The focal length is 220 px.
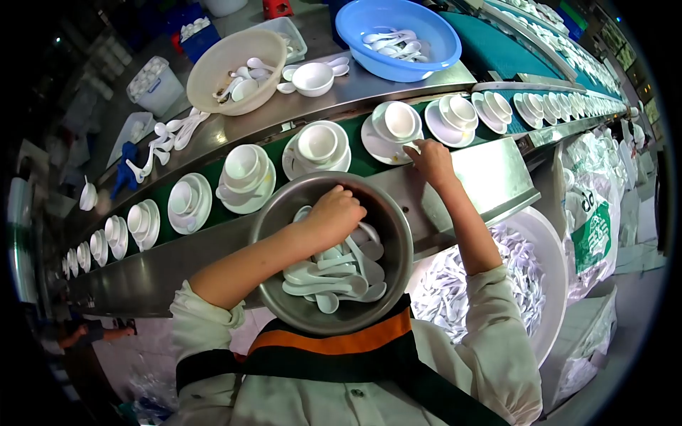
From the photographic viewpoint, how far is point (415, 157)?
0.402 meters

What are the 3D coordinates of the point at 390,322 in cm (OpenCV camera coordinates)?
(6.8, 16.1, 25.3)

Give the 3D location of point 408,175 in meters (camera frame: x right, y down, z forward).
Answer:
(0.158, -0.060, 0.479)

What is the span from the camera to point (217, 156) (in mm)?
506

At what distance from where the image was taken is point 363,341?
0.232 m

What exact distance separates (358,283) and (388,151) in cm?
29.3

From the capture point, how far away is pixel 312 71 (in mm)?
474

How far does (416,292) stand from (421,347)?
61.2 cm

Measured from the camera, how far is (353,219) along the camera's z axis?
0.298m

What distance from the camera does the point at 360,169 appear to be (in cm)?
49.8

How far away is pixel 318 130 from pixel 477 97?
0.486 m

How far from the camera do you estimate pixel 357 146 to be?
510 mm

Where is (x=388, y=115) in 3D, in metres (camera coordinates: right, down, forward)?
(0.106, -0.182, 0.429)

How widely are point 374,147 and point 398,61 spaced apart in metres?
0.224

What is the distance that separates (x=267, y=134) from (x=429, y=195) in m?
0.407

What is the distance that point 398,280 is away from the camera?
0.302 m

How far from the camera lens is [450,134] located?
1.590 feet
